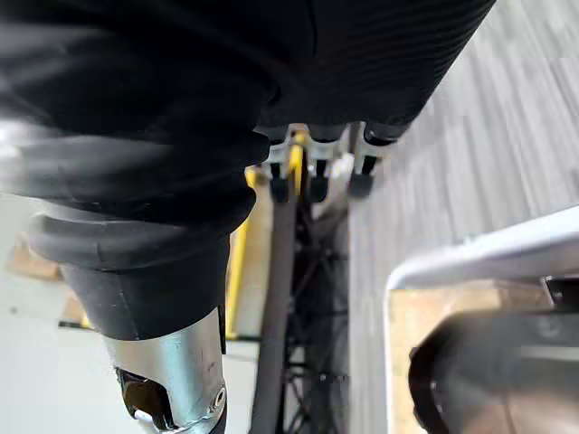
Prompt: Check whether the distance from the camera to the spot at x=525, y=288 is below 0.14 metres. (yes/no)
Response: No.

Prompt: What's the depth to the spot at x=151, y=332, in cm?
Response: 7.1 centimetres.

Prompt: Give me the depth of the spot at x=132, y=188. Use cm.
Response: 5.0 centimetres.

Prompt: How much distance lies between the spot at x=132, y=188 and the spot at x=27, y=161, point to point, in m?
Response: 0.020 metres.

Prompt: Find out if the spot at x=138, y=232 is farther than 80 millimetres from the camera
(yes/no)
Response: No.

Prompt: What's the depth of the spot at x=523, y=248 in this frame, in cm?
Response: 24.8 centimetres.

